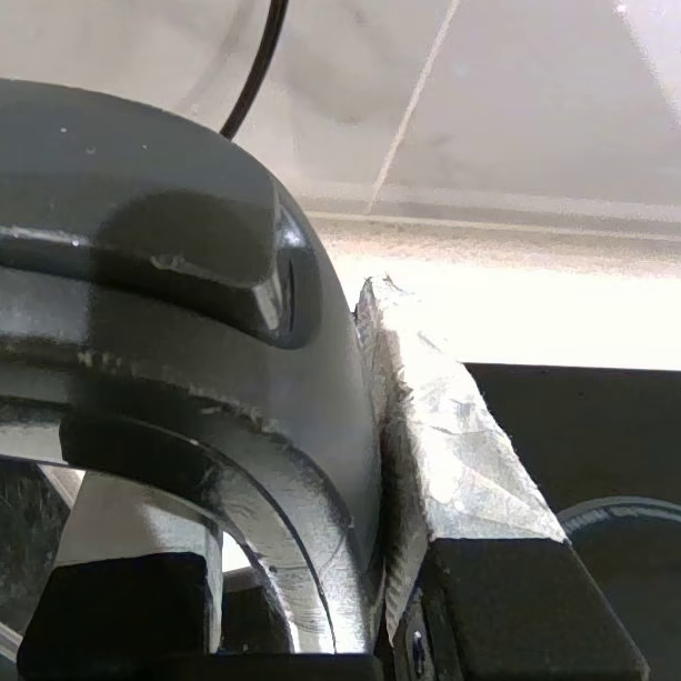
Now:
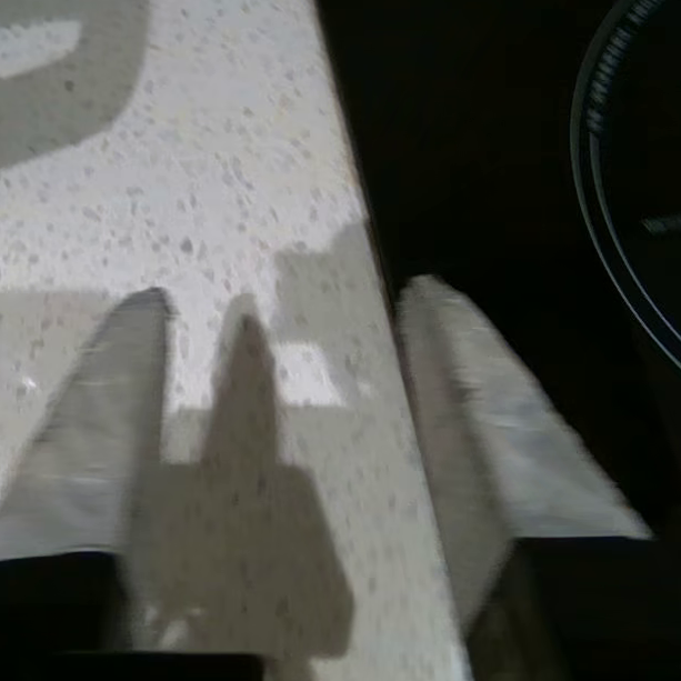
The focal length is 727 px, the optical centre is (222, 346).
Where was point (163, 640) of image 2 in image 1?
out of view
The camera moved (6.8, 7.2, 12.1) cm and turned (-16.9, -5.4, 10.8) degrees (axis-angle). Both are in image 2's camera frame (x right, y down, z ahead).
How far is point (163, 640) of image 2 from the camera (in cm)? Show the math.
In image 1: out of view, so can't triangulate
Estimated depth ≈ 19.3 cm
